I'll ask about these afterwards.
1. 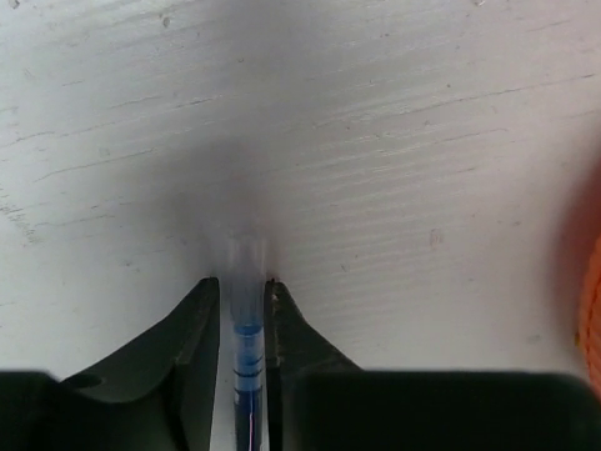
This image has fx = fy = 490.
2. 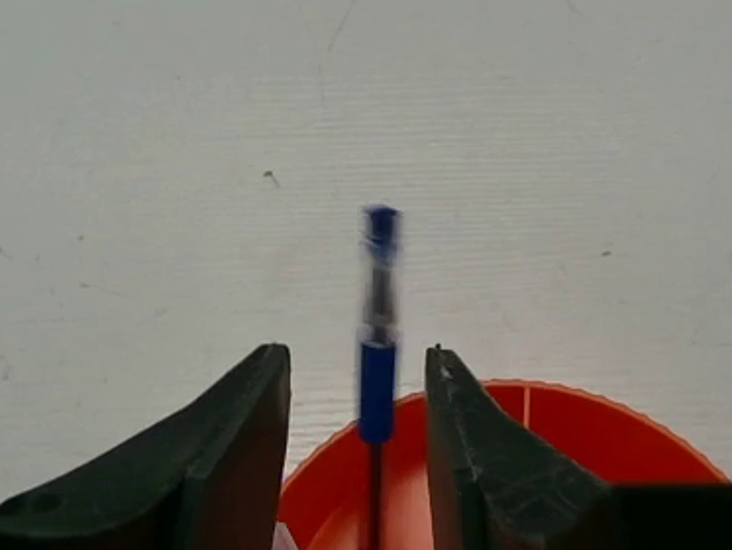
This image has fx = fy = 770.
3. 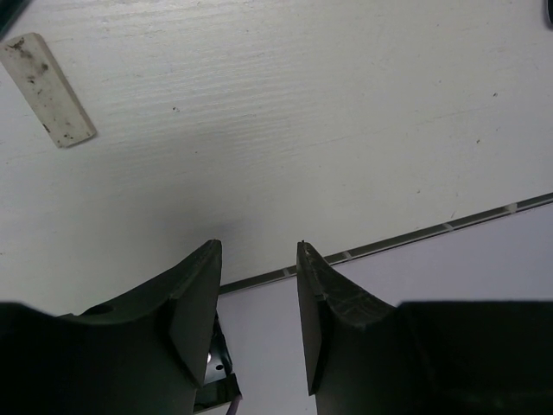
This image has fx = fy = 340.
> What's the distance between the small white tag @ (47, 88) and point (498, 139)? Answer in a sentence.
The distance of the small white tag @ (47, 88) from point (498, 139) is about 311 mm.
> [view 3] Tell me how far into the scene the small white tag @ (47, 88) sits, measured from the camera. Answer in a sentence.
The scene depth at the small white tag @ (47, 88) is 172 mm.
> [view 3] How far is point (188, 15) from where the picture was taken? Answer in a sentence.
The camera is separated from point (188, 15) by 183 mm.
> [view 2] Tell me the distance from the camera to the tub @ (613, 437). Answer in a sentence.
Measured from the camera, the tub @ (613, 437) is 205 mm away.
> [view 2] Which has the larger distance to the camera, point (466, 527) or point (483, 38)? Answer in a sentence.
For point (466, 527) versus point (483, 38), the deeper object is point (483, 38).
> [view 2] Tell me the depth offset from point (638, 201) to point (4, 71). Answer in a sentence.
Point (4, 71) is farther from the camera than point (638, 201) by 59 mm.
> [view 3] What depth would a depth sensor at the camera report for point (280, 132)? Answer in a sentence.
The camera is separated from point (280, 132) by 222 mm.
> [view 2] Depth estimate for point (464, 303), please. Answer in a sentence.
Seen from the camera, point (464, 303) lies at a depth of 321 mm.
